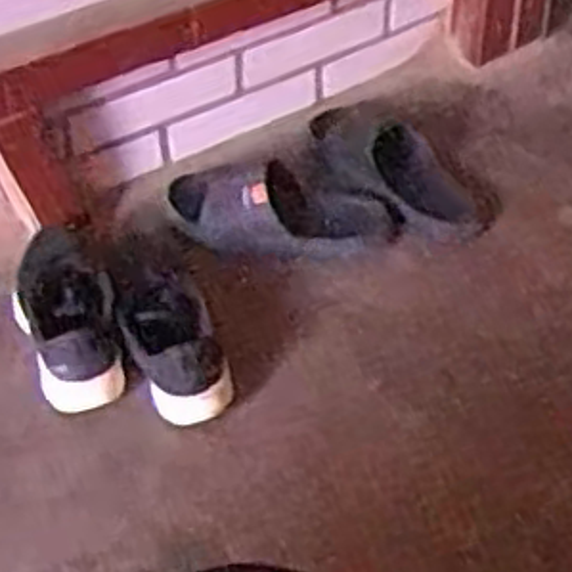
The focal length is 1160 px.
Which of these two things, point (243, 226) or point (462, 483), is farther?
point (243, 226)

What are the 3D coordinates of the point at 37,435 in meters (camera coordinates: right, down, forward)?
(-0.263, 0.157, 1.238)

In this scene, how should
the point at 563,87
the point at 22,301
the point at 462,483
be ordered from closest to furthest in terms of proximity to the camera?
the point at 462,483 < the point at 22,301 < the point at 563,87

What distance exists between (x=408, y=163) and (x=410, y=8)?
25.0 centimetres

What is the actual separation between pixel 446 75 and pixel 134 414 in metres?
0.74

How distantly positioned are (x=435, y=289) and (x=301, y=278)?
0.528 feet

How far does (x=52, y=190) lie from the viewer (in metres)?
1.37

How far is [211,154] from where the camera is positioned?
1.48 meters

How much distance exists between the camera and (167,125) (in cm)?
144.4

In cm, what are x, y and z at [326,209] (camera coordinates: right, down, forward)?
(5.0, -9.5, 142.9)

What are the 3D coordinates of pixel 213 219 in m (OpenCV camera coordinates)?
(-0.089, -0.082, 1.418)

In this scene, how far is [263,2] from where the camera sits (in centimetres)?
136.7

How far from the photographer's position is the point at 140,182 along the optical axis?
1.47 meters

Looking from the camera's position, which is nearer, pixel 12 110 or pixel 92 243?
pixel 12 110

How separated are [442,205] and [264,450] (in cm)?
42.0

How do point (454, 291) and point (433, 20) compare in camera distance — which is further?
point (433, 20)

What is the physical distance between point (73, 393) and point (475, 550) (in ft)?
1.44

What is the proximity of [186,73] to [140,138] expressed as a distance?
10.3 cm

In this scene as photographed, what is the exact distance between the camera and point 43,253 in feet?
4.44

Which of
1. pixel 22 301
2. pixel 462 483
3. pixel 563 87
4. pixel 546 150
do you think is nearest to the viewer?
pixel 462 483

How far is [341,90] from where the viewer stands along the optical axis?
1.59 m

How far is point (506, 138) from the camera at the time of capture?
150.2 centimetres

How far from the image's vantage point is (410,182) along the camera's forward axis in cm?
144.4
